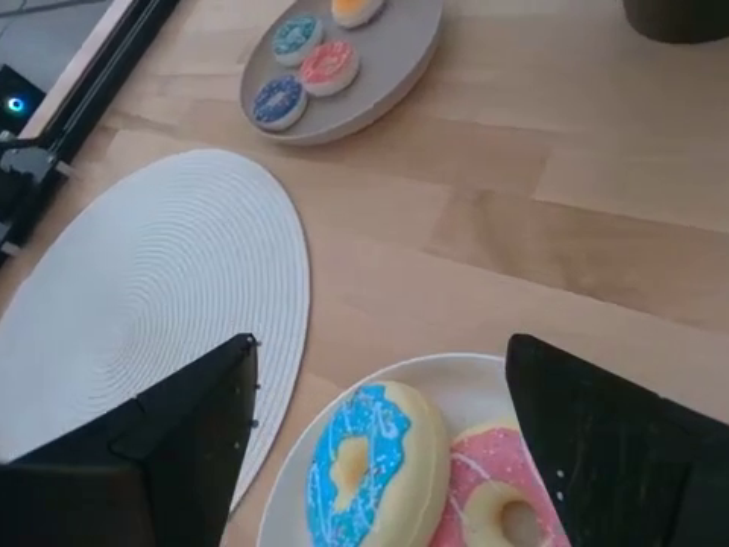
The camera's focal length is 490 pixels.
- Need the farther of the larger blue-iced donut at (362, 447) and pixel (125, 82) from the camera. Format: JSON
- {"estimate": "pixel (125, 82)"}
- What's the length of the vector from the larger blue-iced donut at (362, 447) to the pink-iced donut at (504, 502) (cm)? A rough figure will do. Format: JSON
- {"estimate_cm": 6}
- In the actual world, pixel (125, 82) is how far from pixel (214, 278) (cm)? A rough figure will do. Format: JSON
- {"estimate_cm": 37}
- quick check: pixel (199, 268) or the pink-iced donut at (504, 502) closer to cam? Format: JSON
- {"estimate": "pink-iced donut at (504, 502)"}
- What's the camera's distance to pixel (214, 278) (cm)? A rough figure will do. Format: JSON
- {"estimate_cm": 37}
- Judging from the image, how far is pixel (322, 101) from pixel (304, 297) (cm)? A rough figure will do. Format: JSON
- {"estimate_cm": 17}
